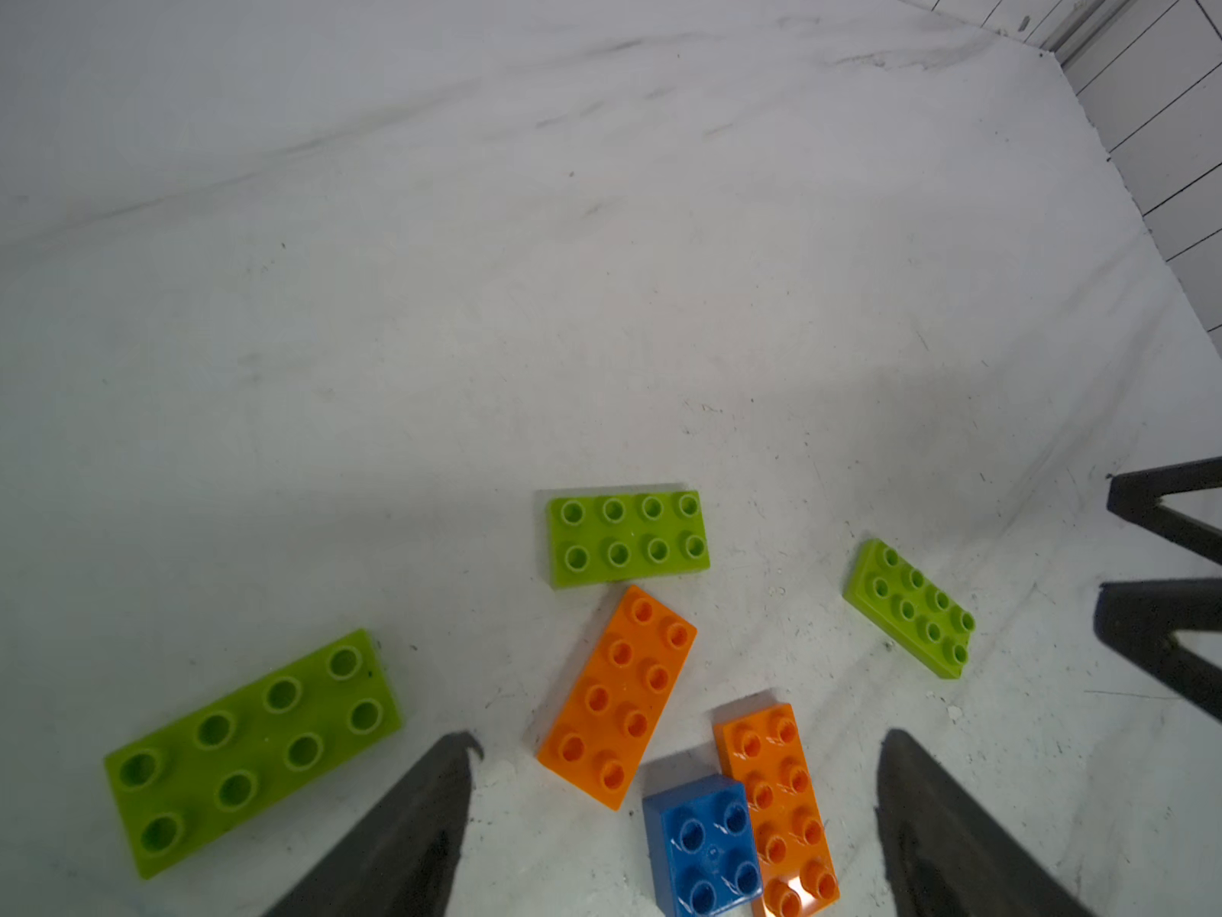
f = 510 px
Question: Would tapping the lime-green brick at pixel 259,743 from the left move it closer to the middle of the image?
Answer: Yes

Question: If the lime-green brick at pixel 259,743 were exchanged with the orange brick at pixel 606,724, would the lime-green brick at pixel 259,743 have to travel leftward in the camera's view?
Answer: No

